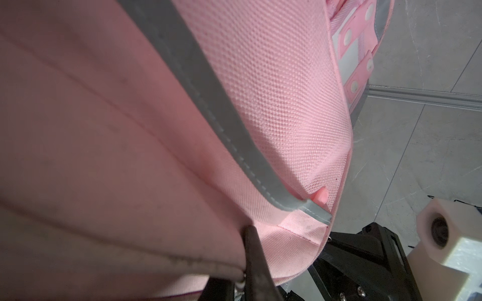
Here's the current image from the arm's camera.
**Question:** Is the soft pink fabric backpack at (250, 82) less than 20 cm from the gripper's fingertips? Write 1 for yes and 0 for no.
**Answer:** 1

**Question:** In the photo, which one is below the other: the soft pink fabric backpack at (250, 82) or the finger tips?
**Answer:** the finger tips

